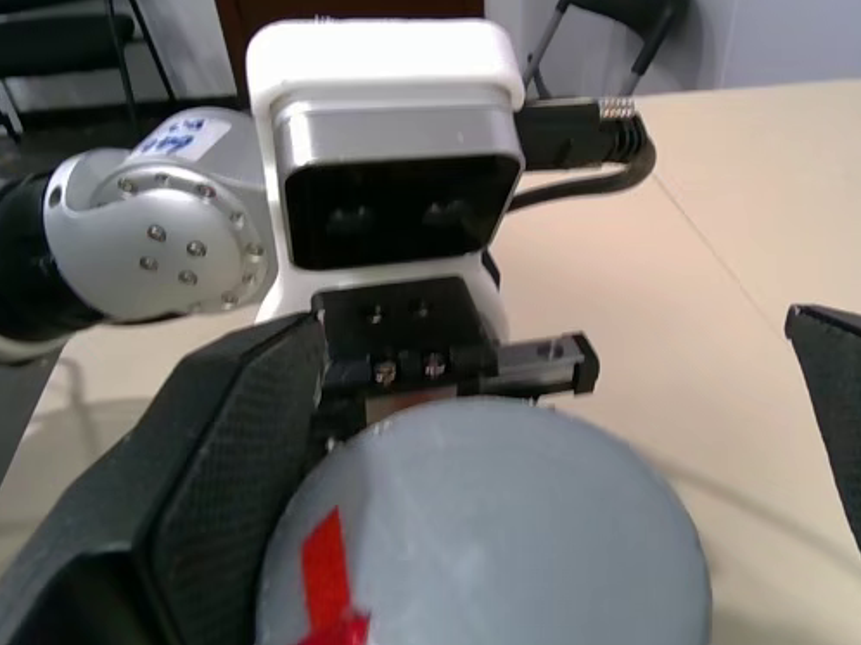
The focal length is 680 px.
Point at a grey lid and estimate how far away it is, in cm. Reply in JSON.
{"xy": [524, 559], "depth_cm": 7.1}
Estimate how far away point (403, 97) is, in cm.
11.7
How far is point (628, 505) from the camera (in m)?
0.077
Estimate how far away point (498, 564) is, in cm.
7.0
